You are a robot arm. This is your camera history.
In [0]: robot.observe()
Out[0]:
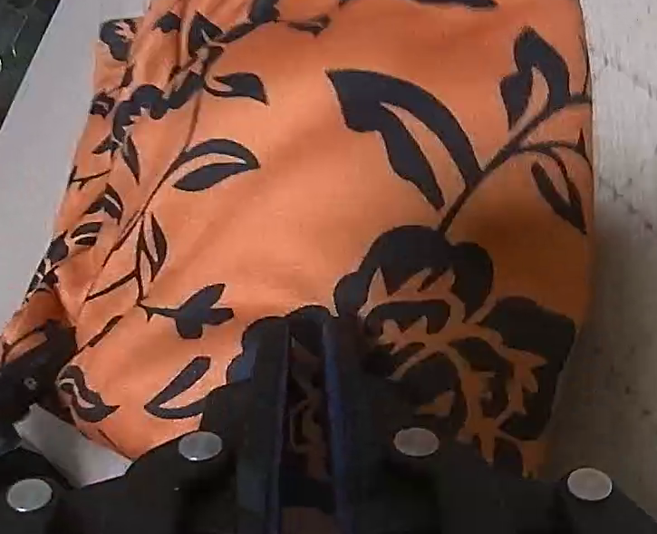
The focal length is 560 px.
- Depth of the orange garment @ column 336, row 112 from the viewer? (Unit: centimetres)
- 14.5 cm
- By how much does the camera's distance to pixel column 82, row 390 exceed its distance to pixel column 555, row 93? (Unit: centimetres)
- 3.6 cm
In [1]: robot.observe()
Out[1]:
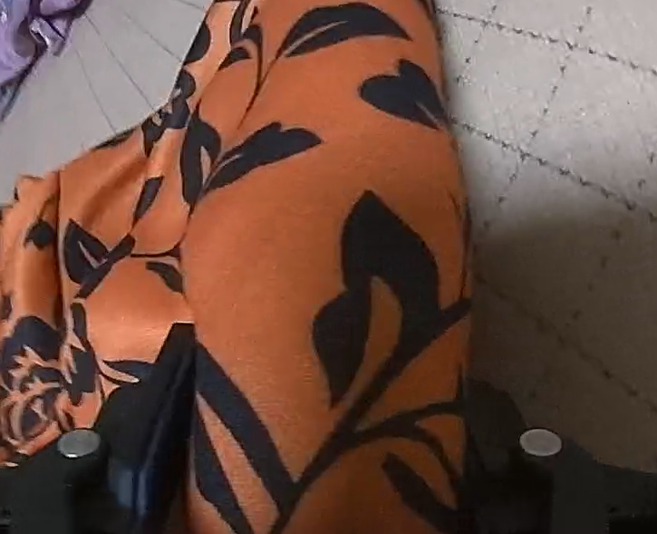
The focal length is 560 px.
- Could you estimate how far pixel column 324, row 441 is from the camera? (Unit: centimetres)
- 8.0 cm
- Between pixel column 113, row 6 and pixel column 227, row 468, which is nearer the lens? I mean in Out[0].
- Pixel column 227, row 468
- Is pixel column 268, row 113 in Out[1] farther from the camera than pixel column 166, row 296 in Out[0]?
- No
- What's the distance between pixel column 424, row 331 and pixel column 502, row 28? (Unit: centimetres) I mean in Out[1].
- 11.2 cm
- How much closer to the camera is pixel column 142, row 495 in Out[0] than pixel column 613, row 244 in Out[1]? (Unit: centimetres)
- 4.8 cm
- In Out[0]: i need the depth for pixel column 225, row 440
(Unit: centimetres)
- 8.3 cm
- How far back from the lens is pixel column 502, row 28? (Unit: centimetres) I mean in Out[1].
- 15.5 cm
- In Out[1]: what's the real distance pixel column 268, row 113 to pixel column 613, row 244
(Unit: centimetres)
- 8.4 cm
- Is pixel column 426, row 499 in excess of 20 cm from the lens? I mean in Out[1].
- No
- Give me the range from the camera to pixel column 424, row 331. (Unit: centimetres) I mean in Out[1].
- 9.1 cm
